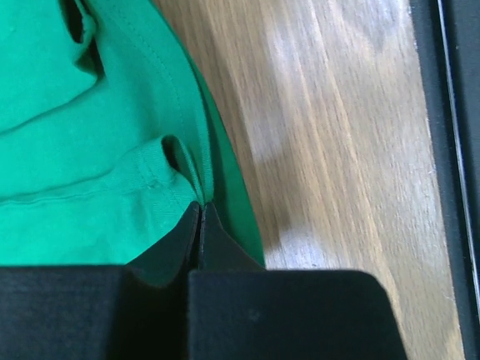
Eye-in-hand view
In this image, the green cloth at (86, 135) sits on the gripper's left.
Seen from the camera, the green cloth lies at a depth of 8.4in.
